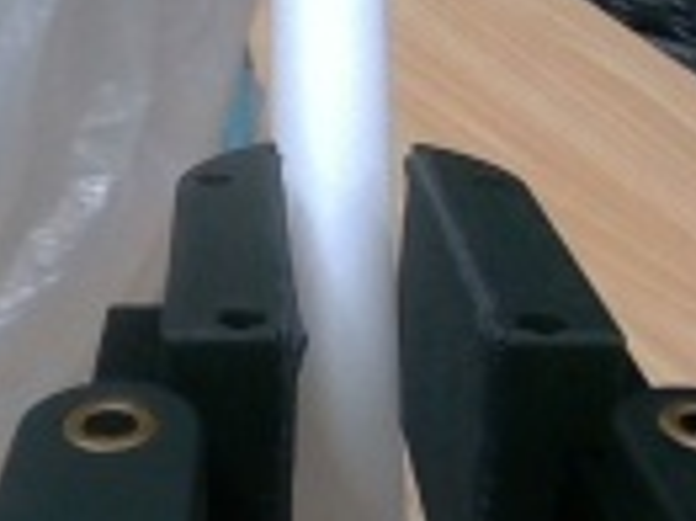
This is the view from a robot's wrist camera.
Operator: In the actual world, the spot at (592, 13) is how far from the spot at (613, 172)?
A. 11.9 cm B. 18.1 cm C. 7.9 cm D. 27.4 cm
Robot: A
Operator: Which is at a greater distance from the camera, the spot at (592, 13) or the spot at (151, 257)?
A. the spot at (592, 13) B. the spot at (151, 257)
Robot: A
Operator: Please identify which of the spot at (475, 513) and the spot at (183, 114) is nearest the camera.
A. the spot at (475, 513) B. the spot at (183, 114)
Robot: A
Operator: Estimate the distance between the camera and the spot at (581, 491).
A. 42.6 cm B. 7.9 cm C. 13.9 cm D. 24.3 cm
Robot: B
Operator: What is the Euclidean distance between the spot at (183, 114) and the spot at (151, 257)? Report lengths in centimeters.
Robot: 2.3 cm
